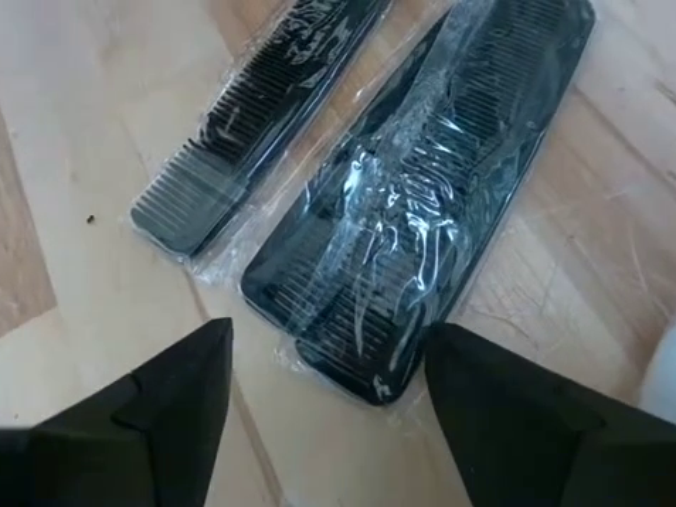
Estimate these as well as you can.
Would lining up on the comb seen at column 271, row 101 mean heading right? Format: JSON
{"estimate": false}
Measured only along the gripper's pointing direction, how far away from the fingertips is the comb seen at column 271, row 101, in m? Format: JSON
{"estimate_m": 0.058}
